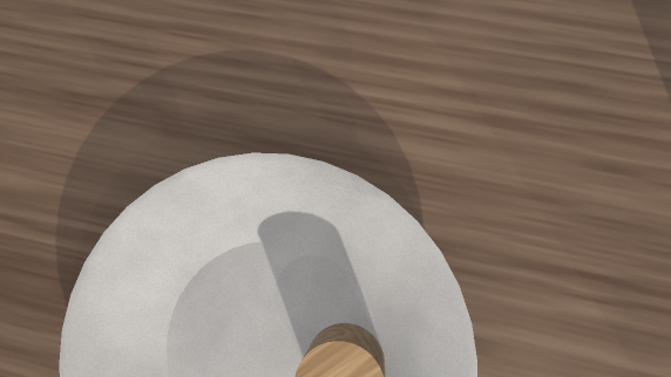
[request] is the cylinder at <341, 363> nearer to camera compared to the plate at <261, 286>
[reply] yes
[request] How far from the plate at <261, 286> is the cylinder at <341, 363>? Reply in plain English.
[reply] About 5.1 centimetres.
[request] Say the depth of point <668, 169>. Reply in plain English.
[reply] Depth: 18.2 centimetres.
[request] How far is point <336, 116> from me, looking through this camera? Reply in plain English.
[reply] That's 19.6 centimetres.
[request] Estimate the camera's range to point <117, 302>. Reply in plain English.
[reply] Point <117, 302> sits about 18.6 centimetres away.
